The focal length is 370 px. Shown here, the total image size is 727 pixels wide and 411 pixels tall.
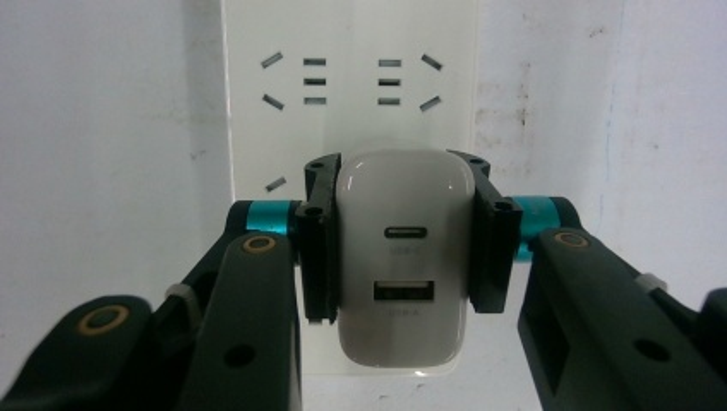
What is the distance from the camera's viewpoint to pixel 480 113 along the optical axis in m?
0.156

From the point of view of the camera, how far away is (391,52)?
0.121 m

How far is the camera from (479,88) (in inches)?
6.05

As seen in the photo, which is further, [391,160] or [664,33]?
[664,33]

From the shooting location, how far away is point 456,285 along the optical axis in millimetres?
96

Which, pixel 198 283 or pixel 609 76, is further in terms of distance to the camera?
pixel 609 76

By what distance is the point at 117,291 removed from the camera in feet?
0.538

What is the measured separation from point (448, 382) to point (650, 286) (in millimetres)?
131

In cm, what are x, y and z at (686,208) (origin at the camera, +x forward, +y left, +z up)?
(16.5, -14.5, -0.1)

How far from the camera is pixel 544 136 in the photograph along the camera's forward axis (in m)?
0.158

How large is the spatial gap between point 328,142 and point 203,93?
0.209 ft

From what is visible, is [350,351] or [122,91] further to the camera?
[122,91]

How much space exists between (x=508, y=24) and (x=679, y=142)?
91mm

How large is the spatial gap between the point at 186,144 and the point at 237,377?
5.08 inches

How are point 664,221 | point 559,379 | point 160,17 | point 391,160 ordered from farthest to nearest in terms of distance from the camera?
point 664,221, point 160,17, point 391,160, point 559,379

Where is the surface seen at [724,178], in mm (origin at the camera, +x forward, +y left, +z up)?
(163, -159, 12)

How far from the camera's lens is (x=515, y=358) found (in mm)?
178

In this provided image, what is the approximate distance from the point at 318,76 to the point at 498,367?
0.510 feet

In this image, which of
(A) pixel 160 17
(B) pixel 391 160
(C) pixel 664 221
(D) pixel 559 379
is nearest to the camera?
(D) pixel 559 379

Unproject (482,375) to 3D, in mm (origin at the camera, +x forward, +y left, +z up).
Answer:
(180, -58, -82)

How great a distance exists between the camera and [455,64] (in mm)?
122

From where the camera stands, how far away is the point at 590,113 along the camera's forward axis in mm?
156
